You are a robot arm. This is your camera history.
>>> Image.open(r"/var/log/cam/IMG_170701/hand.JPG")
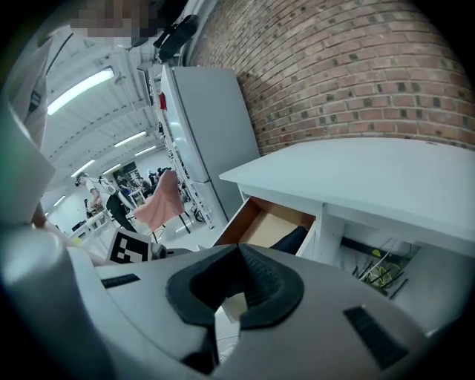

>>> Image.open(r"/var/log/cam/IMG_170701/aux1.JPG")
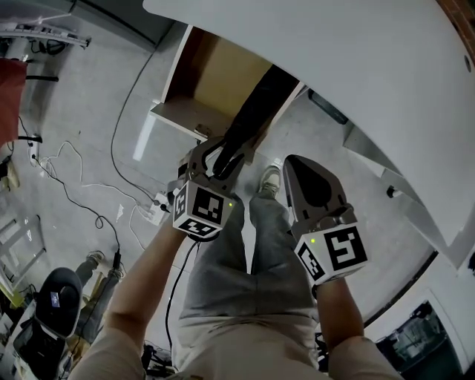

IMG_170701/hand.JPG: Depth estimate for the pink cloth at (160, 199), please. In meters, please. 1.181
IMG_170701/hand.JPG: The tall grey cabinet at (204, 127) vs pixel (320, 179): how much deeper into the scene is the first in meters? 0.489
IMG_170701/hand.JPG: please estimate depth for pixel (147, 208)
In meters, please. 1.118
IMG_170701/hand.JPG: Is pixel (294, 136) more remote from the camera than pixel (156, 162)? no
